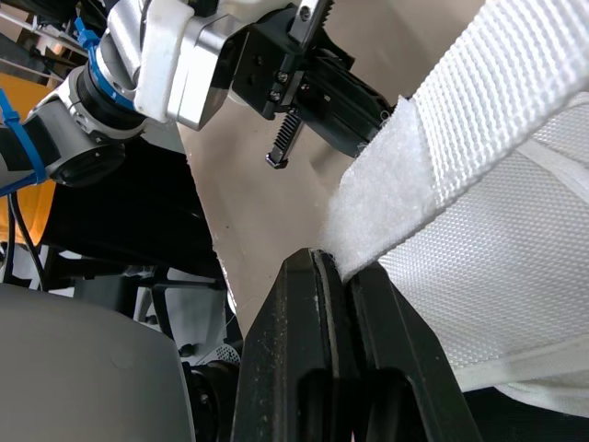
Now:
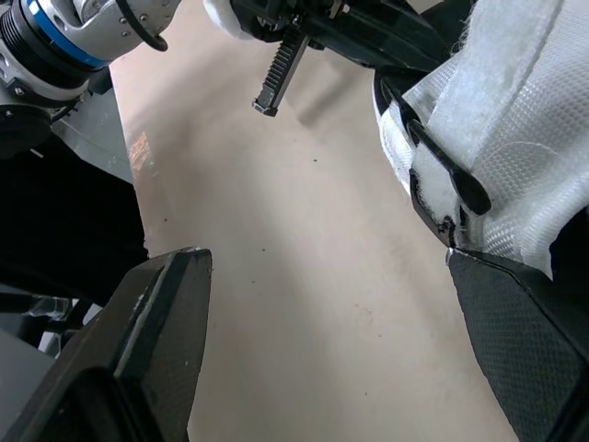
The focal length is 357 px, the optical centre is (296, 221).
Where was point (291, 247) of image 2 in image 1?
hidden
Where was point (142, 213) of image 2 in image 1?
[207, 218]
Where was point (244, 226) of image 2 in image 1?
[290, 237]
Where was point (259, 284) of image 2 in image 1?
hidden
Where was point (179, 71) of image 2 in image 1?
hidden
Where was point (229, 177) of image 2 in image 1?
[274, 190]
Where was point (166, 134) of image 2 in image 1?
[216, 144]
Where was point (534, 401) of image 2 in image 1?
on the gripper
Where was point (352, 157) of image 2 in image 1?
hidden
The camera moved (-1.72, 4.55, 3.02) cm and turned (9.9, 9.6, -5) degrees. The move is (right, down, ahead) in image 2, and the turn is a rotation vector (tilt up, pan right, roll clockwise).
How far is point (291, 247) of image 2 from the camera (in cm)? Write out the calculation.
In image 1: hidden, so can't triangulate
Estimated depth ≈ 17.2 cm
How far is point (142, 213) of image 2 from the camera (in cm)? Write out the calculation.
In image 1: (207, 218)
Lens distortion: small
Corrected for the turn = (207, 218) rotated by (-9.9, -9.6, 5) degrees = (136, 271)
Shift in y = 271 − 213 = 58 px
Pixels from centre = 271 − 221 = 50 px
Depth = (focal length × move down − pixels from centre × move ahead) ÷ shift = (357 × 4.55 − 50 × 3.02) ÷ 58 = (1624.35 − 151) ÷ 58 = 1473.35 ÷ 58 = 25.4 cm
